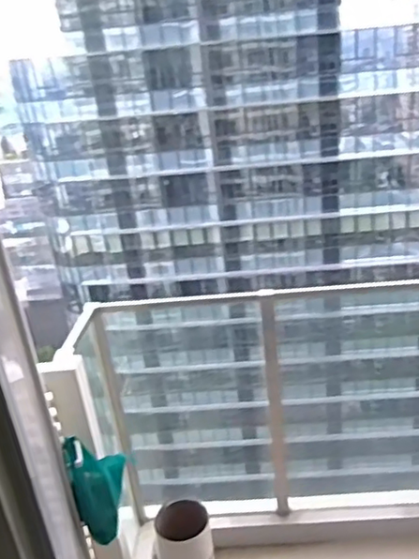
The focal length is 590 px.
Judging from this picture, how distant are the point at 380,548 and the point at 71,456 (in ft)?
5.020

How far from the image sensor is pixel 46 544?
2.926 ft

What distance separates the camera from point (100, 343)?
222.0cm

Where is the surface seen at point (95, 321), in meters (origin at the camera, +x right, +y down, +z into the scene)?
(-0.416, 0.163, 2.201)

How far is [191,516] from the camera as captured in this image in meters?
2.016

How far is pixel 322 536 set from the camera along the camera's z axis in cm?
251.5

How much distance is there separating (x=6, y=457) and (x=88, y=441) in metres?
0.968

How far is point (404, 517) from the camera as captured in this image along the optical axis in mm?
2435

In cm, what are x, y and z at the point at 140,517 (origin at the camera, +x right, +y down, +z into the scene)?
(-29.5, 102.4, 247.8)

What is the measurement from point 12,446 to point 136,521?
1776mm

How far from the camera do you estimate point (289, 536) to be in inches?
98.67

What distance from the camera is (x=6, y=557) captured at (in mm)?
773

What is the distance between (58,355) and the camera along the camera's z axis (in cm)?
183.9

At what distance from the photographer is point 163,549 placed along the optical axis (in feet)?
6.555

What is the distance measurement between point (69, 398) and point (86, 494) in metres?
0.276

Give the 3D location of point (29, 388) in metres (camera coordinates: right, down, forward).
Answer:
(-0.427, 0.267, 1.425)
